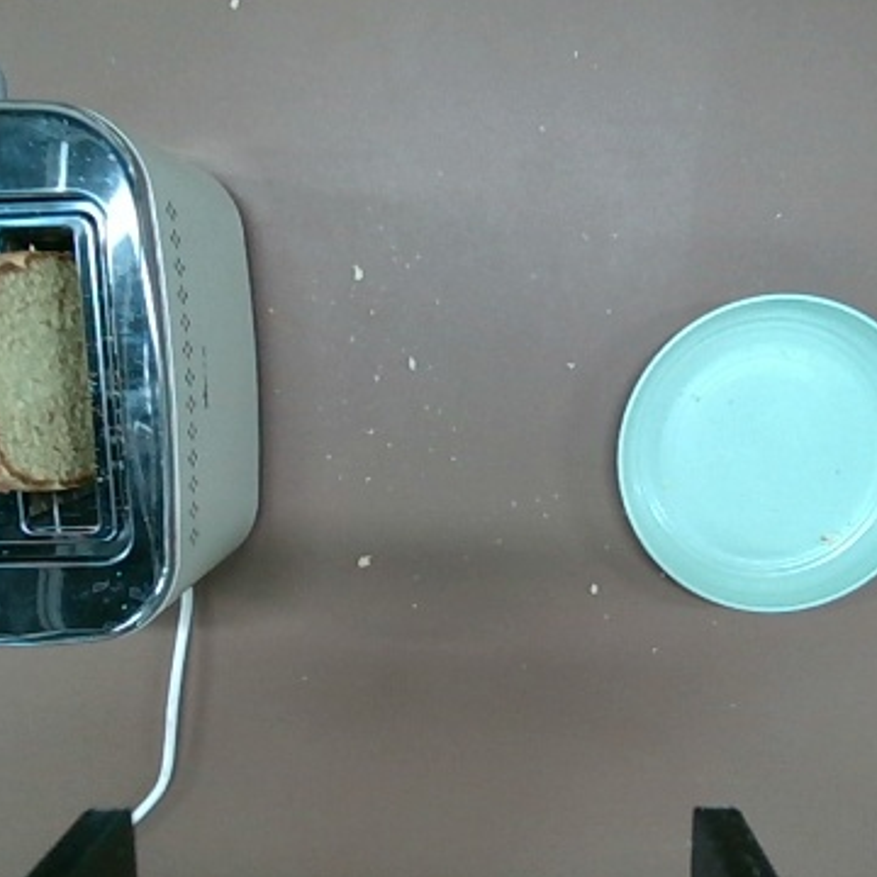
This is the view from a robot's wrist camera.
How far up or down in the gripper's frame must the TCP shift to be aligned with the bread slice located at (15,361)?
up: 0.088 metres
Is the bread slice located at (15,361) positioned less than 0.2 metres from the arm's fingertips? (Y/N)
N
